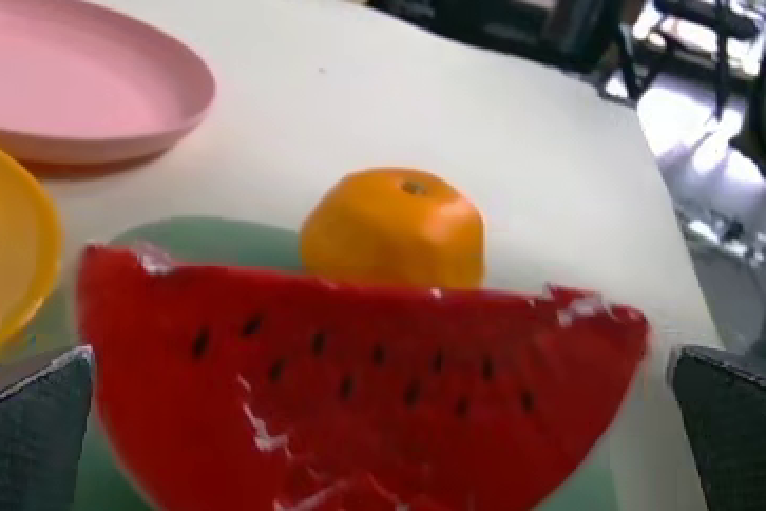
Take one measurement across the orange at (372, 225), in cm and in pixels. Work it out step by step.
Real size: about 7.0 cm
Endpoints: (305, 223), (482, 230)
Size in pixels = sqrt((482 - 305)^2 + (230 - 223)^2) = 177 px
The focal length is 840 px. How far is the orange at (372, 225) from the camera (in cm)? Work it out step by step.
Distance from the camera = focal length * real size / size in pixels = 840 * 7.0 / 177 = 33.2 cm
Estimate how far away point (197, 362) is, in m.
0.205
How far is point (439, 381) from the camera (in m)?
0.220
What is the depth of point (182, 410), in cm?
20.5
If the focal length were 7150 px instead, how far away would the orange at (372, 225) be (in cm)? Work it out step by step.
Distance from the camera = focal length * real size / size in pixels = 7150 * 7.0 / 177 = 282.8 cm
